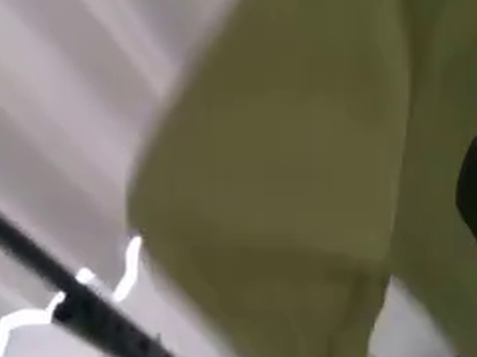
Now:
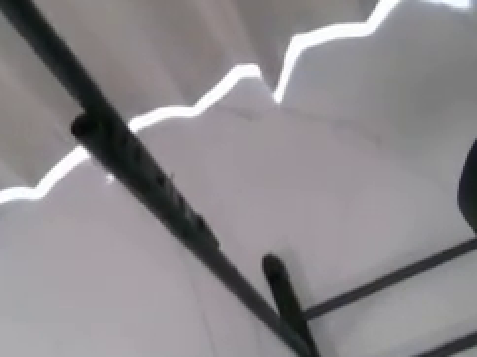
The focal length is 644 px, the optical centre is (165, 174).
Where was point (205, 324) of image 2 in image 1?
out of view
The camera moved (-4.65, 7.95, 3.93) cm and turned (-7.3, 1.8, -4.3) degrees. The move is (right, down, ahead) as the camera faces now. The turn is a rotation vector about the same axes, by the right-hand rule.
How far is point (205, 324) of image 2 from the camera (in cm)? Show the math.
In image 1: out of view, so can't triangulate
Depth ≈ 118.6 cm
